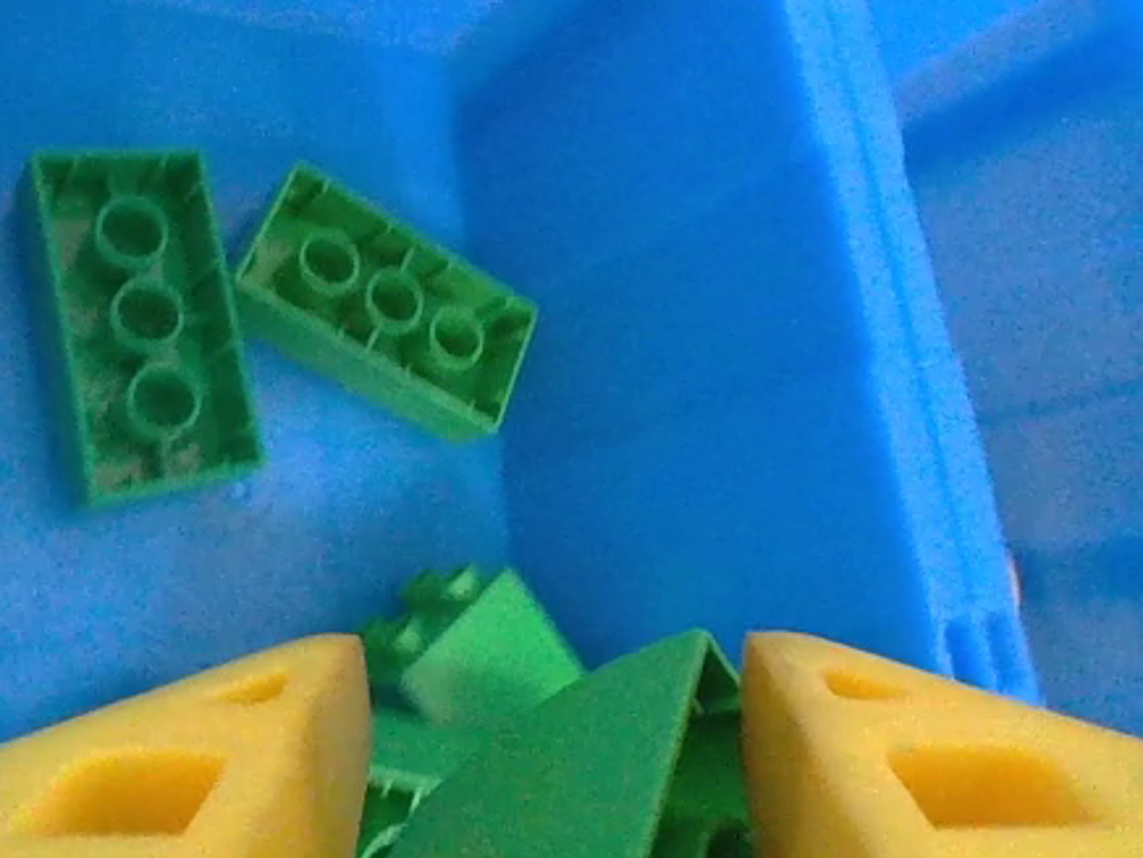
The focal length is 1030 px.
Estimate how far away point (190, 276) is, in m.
0.203
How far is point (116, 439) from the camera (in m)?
0.187
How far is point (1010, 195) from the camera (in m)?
0.316
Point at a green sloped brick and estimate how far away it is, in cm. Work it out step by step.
Pixel: (470, 652)
Endpoints: (389, 695), (536, 604)
Size in pixels = √((536 - 389)² + (695 - 604)²) = 173 px
Physical size ≈ 3.3 cm
Distance = focal length · physical size / size in pixels = 1030 · 3.3 / 173 = 19.6 cm
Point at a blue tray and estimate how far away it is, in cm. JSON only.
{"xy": [813, 111], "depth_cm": 17.4}
